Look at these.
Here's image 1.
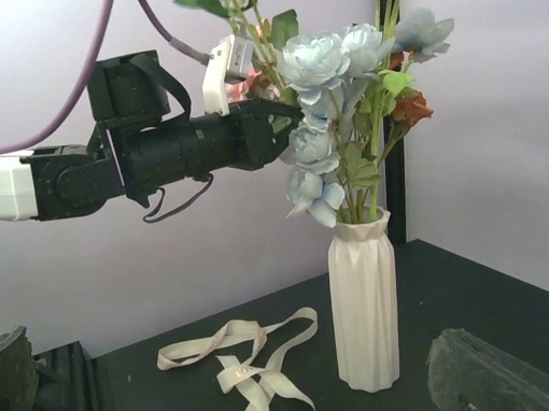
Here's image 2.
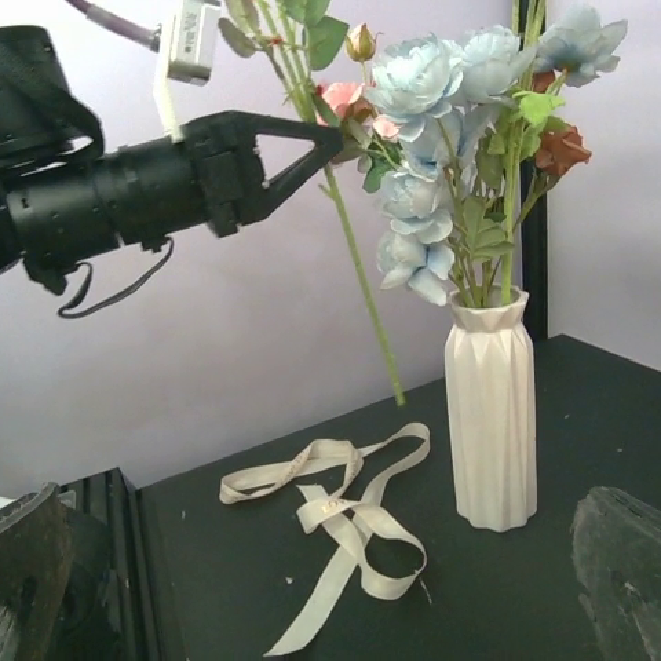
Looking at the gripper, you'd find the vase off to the right in this shot.
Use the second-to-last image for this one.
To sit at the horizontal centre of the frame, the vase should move left.
